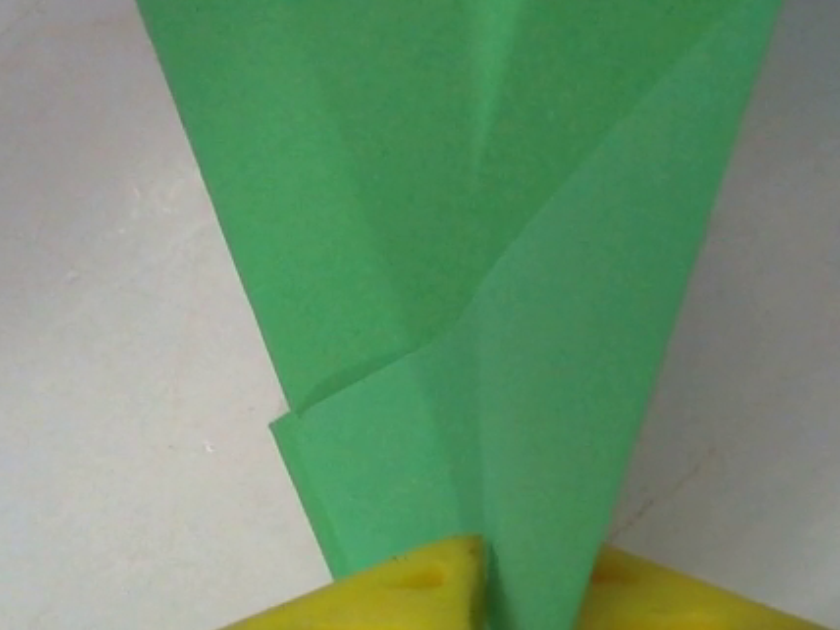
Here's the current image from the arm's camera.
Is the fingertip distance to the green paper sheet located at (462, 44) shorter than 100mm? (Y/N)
Y
